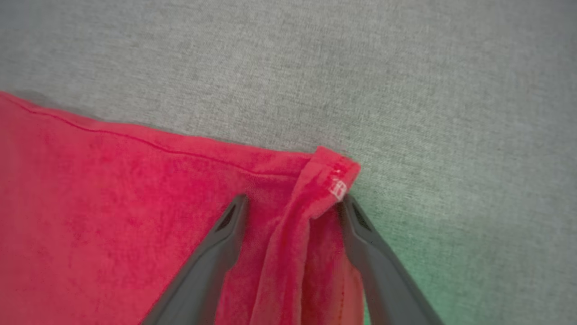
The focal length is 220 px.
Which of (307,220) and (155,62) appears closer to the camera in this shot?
(307,220)

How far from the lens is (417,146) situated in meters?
0.107

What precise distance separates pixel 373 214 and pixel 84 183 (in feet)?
0.447

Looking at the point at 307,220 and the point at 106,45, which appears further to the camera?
the point at 106,45

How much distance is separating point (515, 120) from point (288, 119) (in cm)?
11.8

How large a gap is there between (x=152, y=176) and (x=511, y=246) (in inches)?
6.65

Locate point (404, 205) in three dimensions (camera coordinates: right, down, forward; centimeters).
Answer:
(5.4, 2.0, 10.1)

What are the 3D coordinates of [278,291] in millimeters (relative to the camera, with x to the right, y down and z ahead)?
(-3, 52, 89)

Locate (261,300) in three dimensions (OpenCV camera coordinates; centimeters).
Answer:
(-1.0, 5.6, 8.8)

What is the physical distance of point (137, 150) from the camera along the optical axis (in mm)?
104

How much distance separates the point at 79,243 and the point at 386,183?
0.474 feet

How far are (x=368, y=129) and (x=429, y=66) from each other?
0.051 metres

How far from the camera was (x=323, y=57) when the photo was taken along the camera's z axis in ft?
0.384

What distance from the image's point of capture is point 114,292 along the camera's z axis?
0.094 m

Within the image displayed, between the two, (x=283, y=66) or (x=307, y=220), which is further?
(x=283, y=66)

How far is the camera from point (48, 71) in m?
0.119

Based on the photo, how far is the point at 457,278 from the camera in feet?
0.310

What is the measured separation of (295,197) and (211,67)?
3.23 inches

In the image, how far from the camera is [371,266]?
6.9cm

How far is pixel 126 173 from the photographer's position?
0.102 m

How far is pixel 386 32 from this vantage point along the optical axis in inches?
4.74
